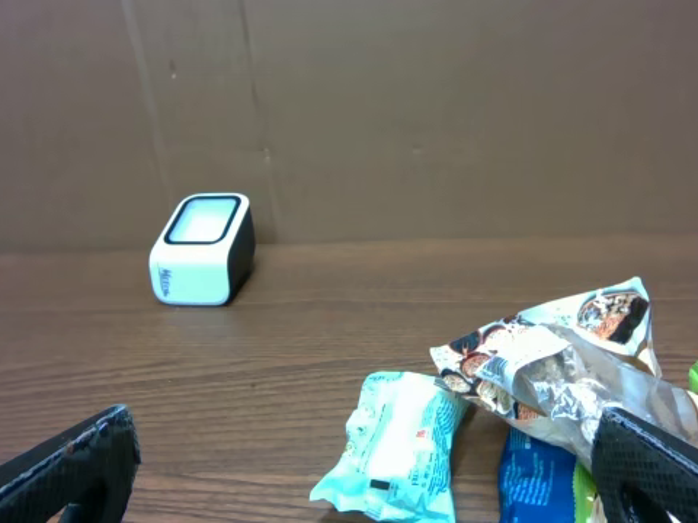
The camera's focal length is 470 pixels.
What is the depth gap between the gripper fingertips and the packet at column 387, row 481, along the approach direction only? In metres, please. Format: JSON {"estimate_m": 0.11}
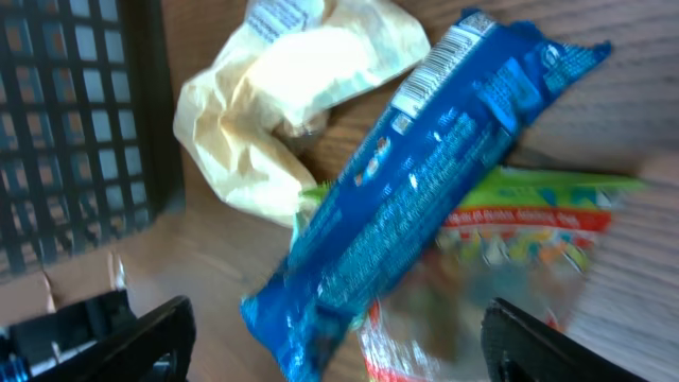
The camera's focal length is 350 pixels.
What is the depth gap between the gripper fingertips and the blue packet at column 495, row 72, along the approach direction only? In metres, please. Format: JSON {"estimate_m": 0.05}
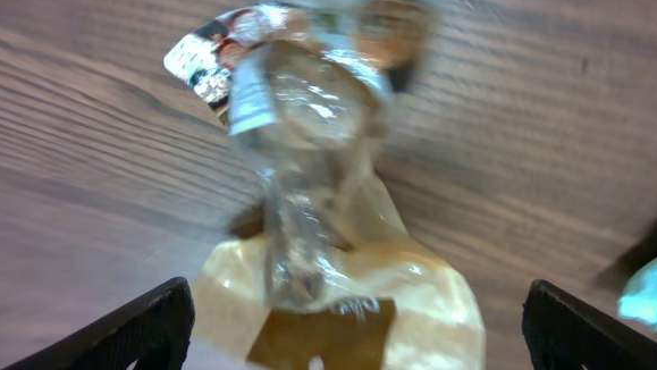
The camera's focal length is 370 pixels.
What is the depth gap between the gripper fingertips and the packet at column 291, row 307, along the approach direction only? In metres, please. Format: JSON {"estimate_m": 0.06}
